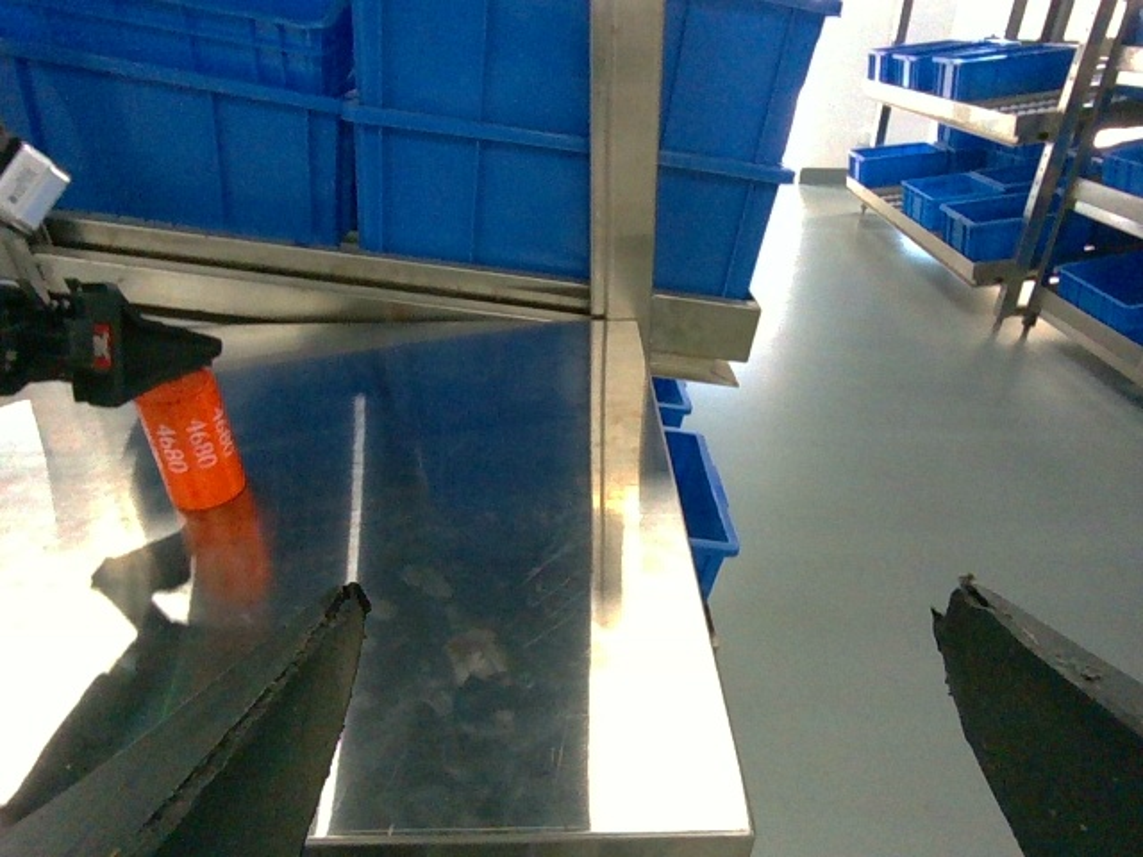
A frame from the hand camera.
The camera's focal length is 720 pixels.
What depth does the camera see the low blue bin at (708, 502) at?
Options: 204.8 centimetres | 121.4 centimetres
121.4 centimetres
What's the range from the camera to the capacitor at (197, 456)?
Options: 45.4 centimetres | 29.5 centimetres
45.4 centimetres
